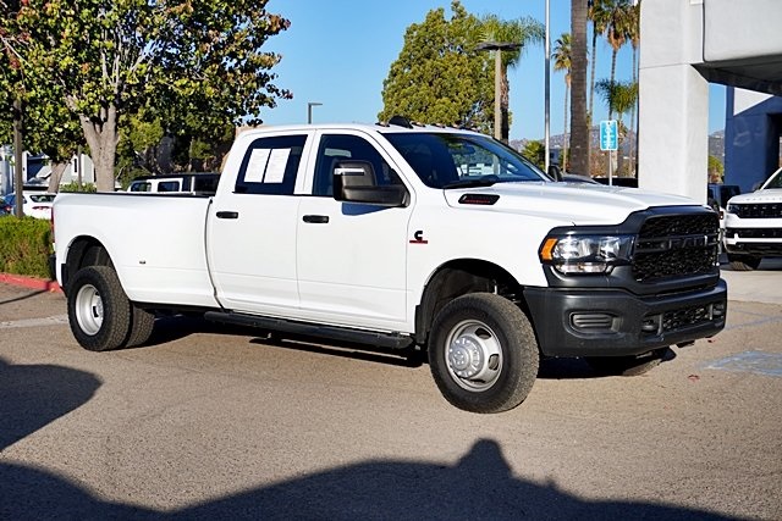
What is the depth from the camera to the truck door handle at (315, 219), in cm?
729.7
